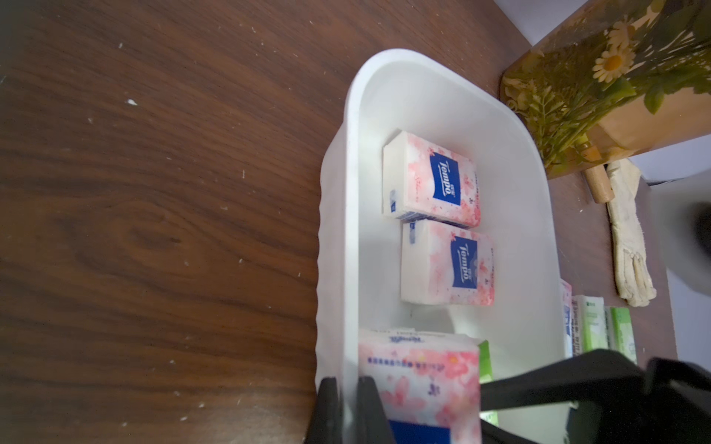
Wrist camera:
> Still short of the pocket tissues after the jaws advance 17 cm straight ahead?
No.
> How far does the pocket tissues sit to either side of the jaws?
Right 6.2 cm.
